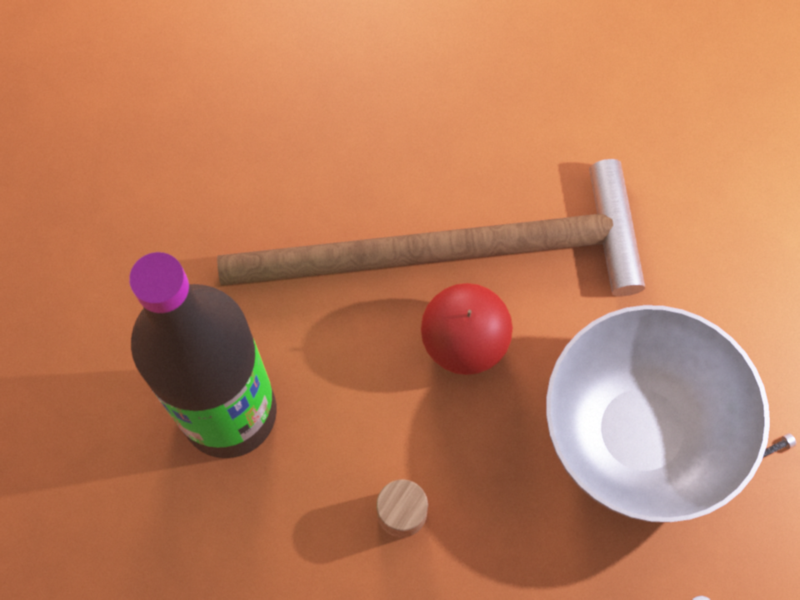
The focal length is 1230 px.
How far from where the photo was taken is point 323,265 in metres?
0.977

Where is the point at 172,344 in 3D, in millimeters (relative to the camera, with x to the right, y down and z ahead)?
(-137, 27, 735)

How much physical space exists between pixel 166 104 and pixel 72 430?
0.290 meters

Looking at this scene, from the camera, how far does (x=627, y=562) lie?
3.027 ft

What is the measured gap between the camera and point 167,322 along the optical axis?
0.705 metres

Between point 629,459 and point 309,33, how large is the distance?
456 mm

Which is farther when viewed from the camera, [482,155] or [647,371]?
[482,155]

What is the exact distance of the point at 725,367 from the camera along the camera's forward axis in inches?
36.71

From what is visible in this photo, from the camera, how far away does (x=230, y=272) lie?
0.974 metres

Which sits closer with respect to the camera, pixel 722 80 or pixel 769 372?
pixel 769 372

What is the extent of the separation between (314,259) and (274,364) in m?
0.089

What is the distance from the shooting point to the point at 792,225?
1013 mm

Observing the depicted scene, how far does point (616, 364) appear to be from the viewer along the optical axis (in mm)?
959

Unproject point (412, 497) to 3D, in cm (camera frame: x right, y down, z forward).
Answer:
(1.0, 14.5, 90.3)

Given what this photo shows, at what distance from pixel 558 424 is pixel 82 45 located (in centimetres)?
52.7

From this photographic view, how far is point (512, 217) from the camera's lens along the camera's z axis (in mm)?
1015

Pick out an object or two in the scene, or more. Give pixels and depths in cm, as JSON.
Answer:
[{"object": "cylinder", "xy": [402, 508], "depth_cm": 90.0}, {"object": "hammer", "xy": [466, 243], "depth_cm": 98.1}]
